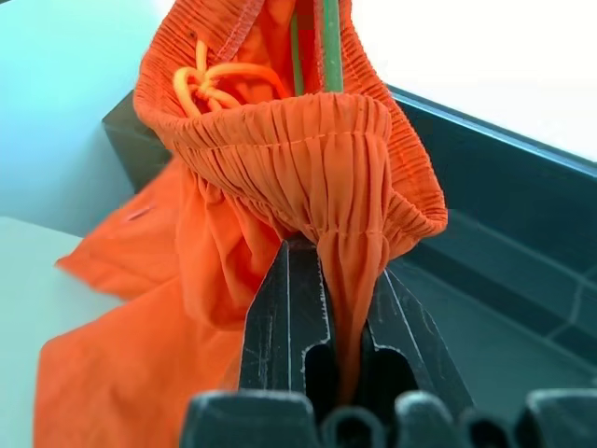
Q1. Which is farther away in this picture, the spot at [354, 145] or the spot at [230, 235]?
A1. The spot at [230, 235]

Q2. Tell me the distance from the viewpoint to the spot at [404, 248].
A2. 3.3 in

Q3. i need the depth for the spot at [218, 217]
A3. 4.2 in

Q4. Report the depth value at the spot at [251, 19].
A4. 4.6 in

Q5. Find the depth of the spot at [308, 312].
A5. 2.4 in

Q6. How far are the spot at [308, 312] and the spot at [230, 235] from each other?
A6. 2.0 in

